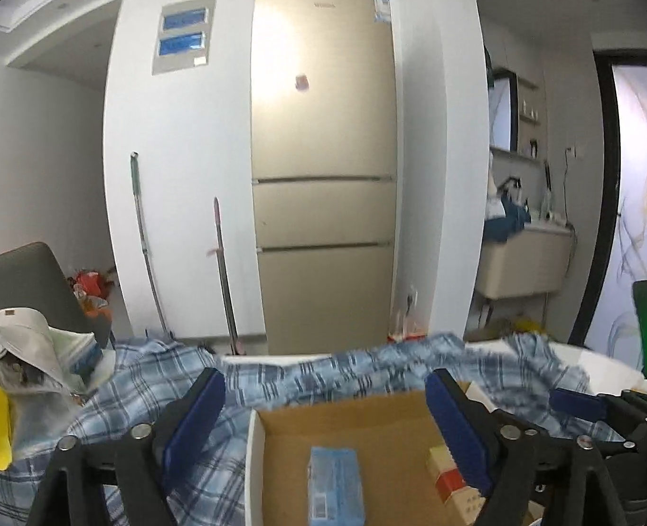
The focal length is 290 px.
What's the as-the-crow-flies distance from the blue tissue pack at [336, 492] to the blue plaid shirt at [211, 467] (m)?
0.123 m
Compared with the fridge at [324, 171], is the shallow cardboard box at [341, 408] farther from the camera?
no
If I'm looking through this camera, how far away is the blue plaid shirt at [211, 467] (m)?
0.210 m
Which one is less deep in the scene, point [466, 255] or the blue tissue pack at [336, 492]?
the blue tissue pack at [336, 492]
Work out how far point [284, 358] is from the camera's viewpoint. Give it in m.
0.402 m
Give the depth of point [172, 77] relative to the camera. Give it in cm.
117.7 cm
